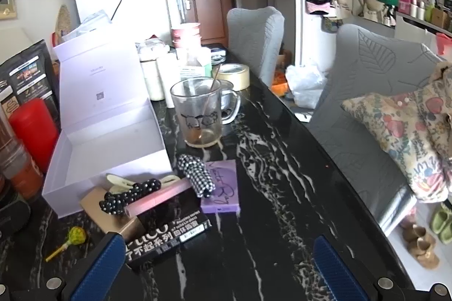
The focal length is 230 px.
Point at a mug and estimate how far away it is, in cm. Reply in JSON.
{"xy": [197, 98], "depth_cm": 33.7}
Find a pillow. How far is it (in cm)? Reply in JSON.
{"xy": [392, 120], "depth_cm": 31.3}
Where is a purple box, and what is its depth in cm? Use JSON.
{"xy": [223, 200], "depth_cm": 30.2}
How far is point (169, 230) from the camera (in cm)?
27.0
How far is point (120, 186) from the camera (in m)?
0.31
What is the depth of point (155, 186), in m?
0.31
